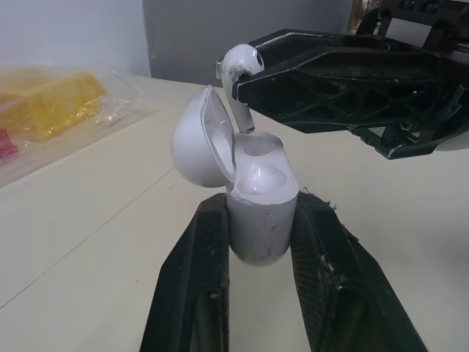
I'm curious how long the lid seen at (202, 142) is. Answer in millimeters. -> It measures roughly 29 mm.
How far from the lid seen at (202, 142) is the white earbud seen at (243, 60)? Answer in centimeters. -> About 3.0 cm, straight-line.
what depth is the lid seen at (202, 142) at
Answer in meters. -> Maybe 0.074 m.
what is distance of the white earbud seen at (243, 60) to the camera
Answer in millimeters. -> Somewhere near 86 mm.
